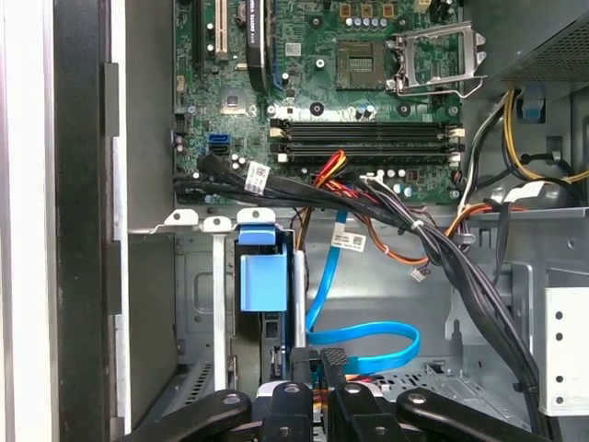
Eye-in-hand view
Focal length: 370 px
Question: Camera distance of the low grey perforated cage at pixel <193, 384>? Reply in plain English.
Answer: Roughly 26.5 centimeters.

Question: For the point at <109, 103> and the point at <467, 69>, whose distance to the camera is larger? Reply in plain English.
Answer: I'd go with the point at <467, 69>.

Question: Please tell me the depth of the point at <222, 332> as seen from the camera. Reply in plain English.
Answer: Close to 17.0 centimeters.

Question: Which has the larger depth value, the point at <61, 49> or the point at <352, 68>? Reply in plain English.
Answer: The point at <352, 68> lies farther out.

Question: Say the depth of the point at <542, 387>. Reply in plain English.
Answer: Its depth is about 17.3 centimeters.

Question: Distance of the point at <289, 214> from the lens? Reply in plain English.
Answer: Close to 28.3 centimeters.

